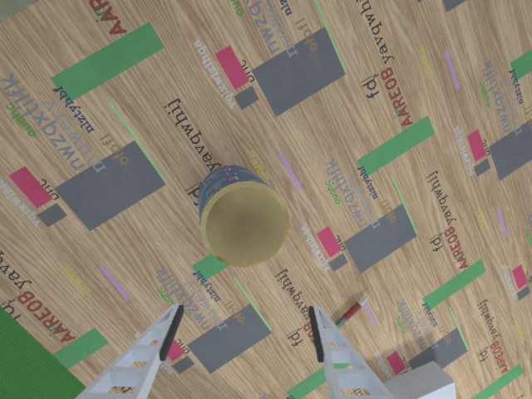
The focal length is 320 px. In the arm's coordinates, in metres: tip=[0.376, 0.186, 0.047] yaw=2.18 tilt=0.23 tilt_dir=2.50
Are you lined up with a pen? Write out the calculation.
Pen: at (351, 312)
Where the gripper would land: (228, 247)
Error right in the image ~ 0.173 m
Error up in the image ~ -0.147 m
Image right, in the arm's axes = (cos(yaw), sin(yaw)) = (cos(2.18), sin(2.18)) = (-0.572, 0.820)
Image up, in the arm's axes = (-sin(yaw), cos(yaw)) = (-0.820, -0.572)
Move = error right * image right + error up * image up = 0.173 * (-0.572, 0.820) + (-0.147) * (-0.820, -0.572) = (0.022, 0.226) m
Goal = tip + move = (0.376, 0.186) + (0.022, 0.226) = (0.398, 0.412) m
Distance to move = sqrt(0.022**2 + 0.226**2) = 0.227 m
Lined up (within 0.02 m)? 0.227 >= 0.02, so no
